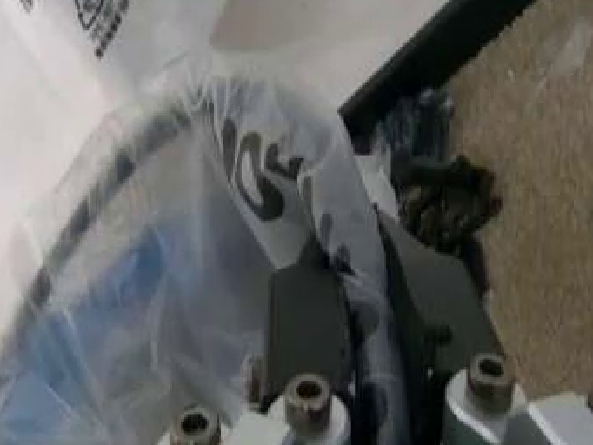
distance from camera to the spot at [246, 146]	13.5 centimetres
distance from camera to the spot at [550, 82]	44.5 centimetres
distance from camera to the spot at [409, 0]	46.6 centimetres
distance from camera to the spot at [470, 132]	47.5 centimetres
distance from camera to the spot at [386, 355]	10.7 centimetres
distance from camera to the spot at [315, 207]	12.0 centimetres
